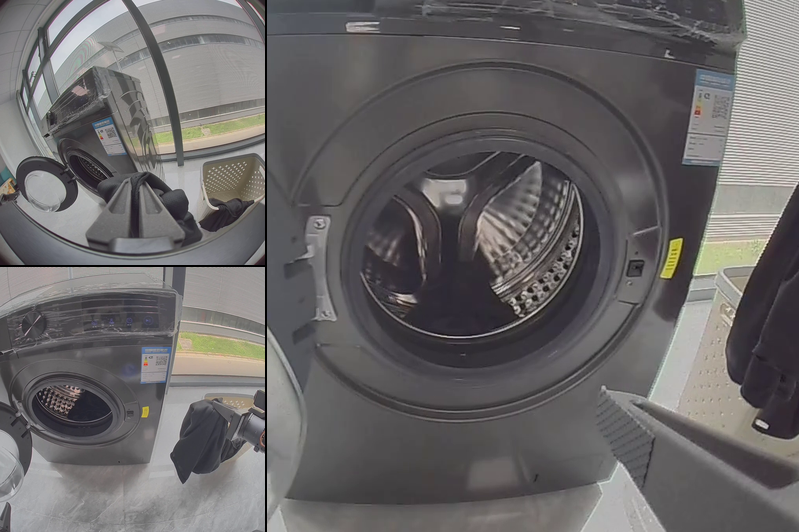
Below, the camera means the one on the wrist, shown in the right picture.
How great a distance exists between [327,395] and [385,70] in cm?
40.7

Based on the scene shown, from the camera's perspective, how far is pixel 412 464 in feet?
1.929

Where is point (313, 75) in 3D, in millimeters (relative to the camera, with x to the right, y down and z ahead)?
(-193, -173, 306)

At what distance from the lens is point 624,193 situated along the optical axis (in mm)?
487

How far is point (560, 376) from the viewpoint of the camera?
0.590m

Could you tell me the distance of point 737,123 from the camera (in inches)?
51.27

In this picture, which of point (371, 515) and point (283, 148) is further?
point (371, 515)

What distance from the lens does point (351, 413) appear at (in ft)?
1.654

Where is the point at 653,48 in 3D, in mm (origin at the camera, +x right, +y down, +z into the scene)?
(140, -220, 405)

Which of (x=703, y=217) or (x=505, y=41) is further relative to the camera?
(x=703, y=217)

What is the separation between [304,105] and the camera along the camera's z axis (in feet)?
1.039

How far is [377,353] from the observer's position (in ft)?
1.568

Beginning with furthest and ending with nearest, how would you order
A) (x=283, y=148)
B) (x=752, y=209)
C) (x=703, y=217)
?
(x=752, y=209)
(x=703, y=217)
(x=283, y=148)

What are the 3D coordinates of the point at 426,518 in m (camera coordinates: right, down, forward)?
(-0.153, 0.437, 0.642)

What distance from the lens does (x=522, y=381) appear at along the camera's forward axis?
571 millimetres

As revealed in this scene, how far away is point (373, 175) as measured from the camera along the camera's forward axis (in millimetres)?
378

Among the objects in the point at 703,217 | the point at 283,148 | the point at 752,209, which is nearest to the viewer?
the point at 283,148

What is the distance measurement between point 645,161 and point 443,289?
1.245 ft

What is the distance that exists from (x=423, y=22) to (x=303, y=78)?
4.91 inches

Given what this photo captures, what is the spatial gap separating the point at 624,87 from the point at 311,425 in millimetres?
575

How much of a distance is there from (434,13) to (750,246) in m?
1.585

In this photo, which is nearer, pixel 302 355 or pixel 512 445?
pixel 302 355

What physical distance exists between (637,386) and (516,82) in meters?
0.484
